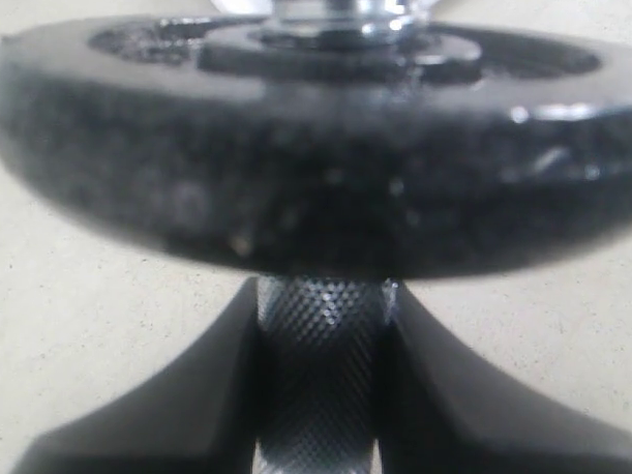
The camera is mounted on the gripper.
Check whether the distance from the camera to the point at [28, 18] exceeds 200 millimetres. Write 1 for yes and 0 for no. 1
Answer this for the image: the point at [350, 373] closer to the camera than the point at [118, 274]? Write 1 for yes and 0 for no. 1
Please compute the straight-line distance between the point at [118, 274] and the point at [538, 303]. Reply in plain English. Going straight from the point at [118, 274] to the point at [538, 303] covers 205 millimetres.
